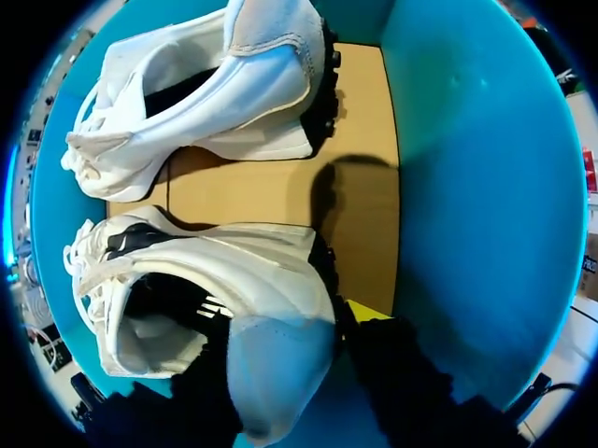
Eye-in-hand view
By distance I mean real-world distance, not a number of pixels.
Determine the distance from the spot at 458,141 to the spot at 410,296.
I get 10.8 centimetres.

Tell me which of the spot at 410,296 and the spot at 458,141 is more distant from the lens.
The more distant is the spot at 410,296.

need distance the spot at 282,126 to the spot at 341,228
My estimate is 8.4 centimetres.

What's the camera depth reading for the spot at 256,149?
Its depth is about 12.5 centimetres.

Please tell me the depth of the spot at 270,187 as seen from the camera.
Maybe 14.7 centimetres.

